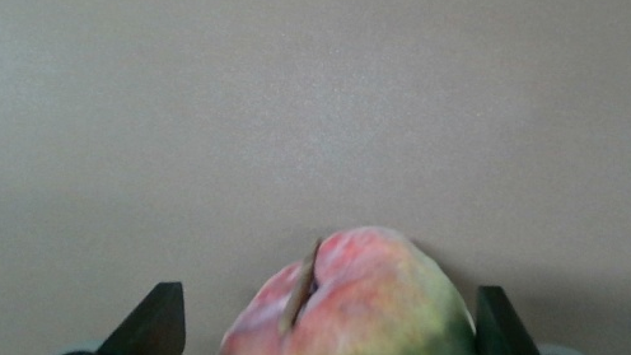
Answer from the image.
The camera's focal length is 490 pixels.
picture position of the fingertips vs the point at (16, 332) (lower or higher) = Higher.
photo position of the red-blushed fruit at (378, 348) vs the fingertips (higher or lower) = Lower.
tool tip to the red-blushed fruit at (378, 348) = 4.3 centimeters.
